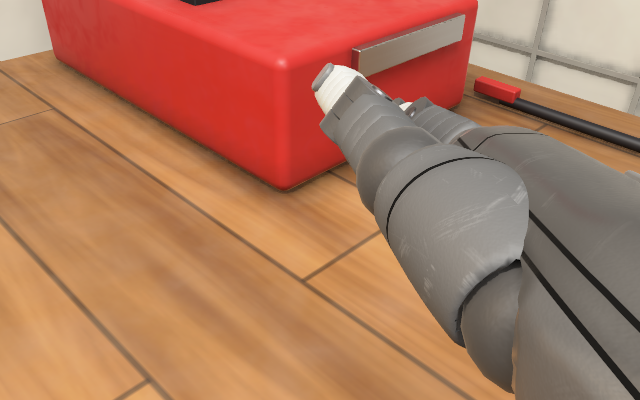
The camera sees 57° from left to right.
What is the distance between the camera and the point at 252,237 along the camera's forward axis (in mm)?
520

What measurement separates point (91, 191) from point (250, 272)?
203 millimetres

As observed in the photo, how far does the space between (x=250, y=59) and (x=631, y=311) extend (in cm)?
49.5

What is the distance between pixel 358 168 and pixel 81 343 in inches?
14.48

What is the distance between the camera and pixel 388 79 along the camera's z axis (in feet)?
2.03

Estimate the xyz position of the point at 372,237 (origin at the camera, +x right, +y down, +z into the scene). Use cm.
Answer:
(4.7, 3.4, 52.5)

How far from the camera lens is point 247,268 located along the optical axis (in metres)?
0.48

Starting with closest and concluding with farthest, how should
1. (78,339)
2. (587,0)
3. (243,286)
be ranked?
(78,339), (243,286), (587,0)

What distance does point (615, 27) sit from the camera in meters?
1.53

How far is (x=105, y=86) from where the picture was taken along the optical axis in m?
0.77

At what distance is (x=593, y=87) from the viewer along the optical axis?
5.338 feet

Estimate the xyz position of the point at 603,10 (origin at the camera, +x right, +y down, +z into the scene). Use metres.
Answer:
(0.740, -0.495, 1.532)

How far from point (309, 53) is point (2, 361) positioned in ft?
1.11

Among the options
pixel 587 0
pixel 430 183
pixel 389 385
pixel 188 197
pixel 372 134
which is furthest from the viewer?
pixel 587 0

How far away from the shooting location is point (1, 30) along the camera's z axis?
0.98m

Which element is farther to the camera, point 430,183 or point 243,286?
point 243,286

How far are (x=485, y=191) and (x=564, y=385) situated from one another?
0.03m

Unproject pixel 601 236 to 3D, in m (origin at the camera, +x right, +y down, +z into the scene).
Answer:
(0.032, 0.004, 0.067)

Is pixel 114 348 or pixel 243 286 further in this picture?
pixel 243 286

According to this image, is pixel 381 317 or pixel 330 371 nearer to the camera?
pixel 330 371

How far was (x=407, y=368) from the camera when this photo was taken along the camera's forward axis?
1.320 feet

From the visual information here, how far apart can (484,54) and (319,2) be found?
4.290 ft

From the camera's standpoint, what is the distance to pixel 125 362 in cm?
40.1
